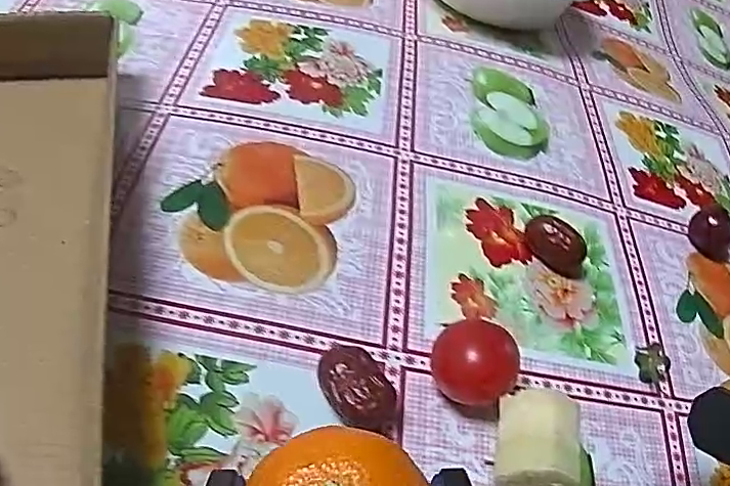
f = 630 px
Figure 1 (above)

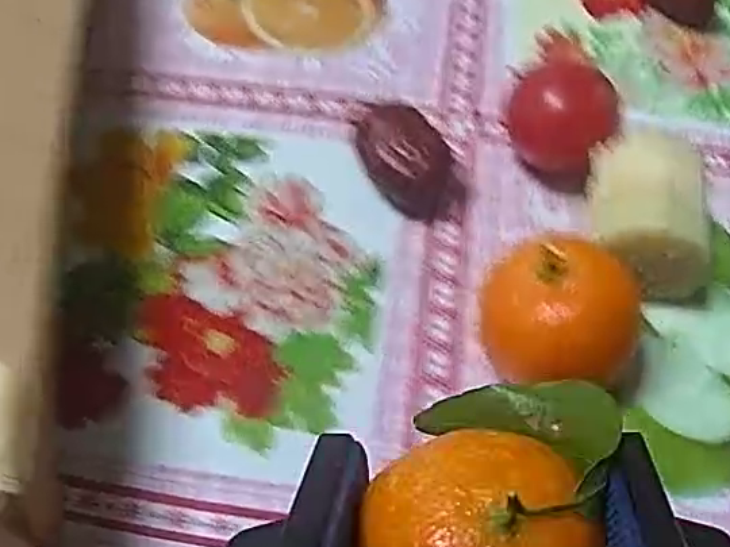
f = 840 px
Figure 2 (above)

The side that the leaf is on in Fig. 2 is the right.
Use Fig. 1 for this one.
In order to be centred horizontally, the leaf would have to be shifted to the right.
